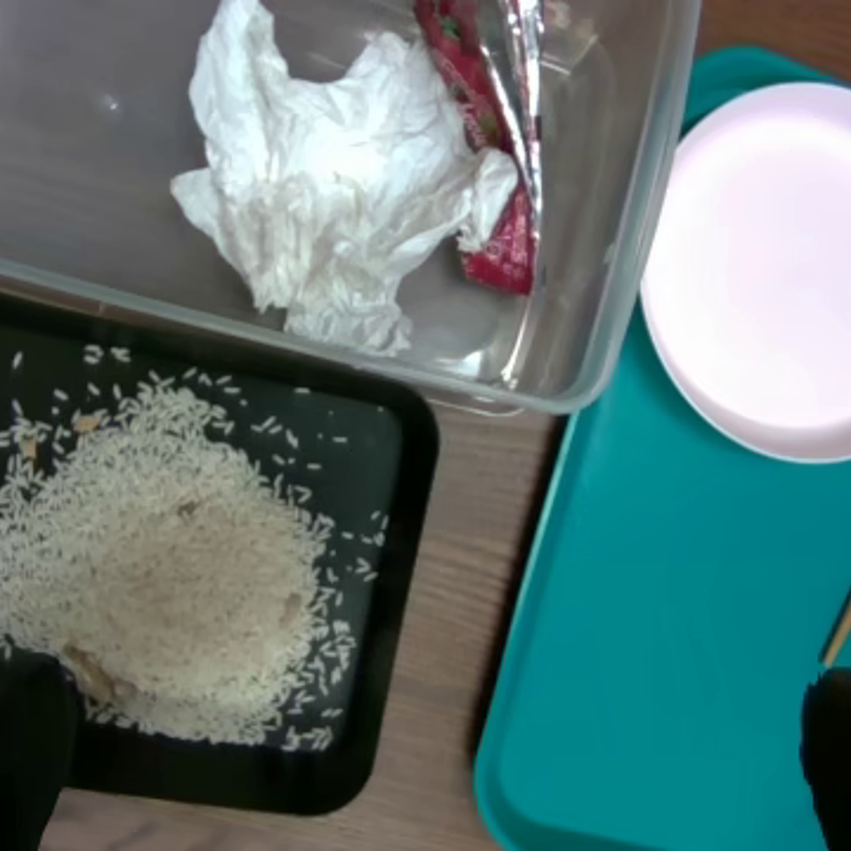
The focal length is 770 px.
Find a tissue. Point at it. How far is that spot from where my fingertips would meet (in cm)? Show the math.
Where the fingertips would meet: at (433, 700), depth ≈ 9.5 cm
Tissue: at (341, 185), depth ≈ 32.7 cm
Ahead = object depth - fingertip depth = 32.7 - 9.5 = 23.2 cm
Right of the fingertips ≈ -4.2 cm
Down from the fingertips ≈ -13.7 cm
Straight-line distance = √(ahead² + right² + down²) = √(23.2² + (-4.2)² + (-13.7)²) = 27.3 cm
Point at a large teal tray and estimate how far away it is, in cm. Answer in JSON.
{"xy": [705, 540], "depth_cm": 39.1}
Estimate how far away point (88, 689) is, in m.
0.340
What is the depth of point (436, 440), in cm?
35.4
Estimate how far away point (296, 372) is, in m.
0.352
